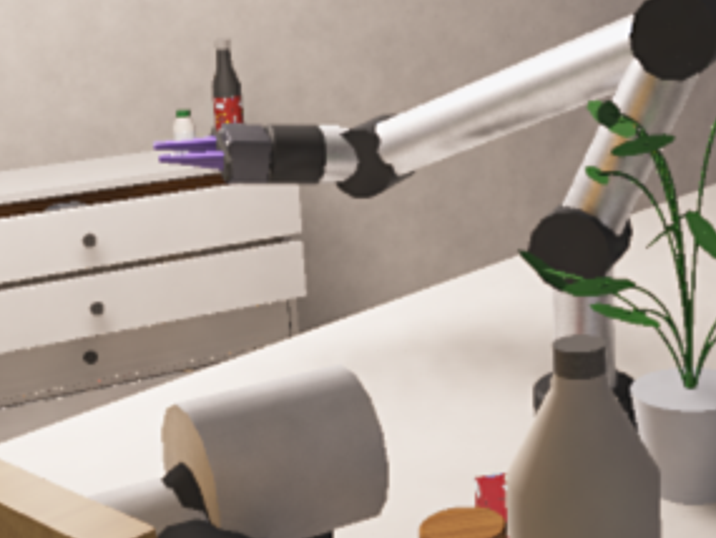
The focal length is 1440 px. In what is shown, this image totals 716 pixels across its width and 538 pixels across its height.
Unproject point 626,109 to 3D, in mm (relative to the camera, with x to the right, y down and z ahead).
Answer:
(257, -153, 1360)

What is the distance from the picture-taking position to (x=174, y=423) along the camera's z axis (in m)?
0.713

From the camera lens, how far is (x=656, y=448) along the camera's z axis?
4.190 ft

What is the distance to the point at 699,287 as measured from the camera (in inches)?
74.50

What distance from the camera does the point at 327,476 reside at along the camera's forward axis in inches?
27.40

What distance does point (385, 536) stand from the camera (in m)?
1.274

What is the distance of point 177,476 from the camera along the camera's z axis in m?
0.704

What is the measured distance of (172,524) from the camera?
0.683m

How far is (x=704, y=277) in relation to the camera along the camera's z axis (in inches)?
76.12

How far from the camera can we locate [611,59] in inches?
54.27
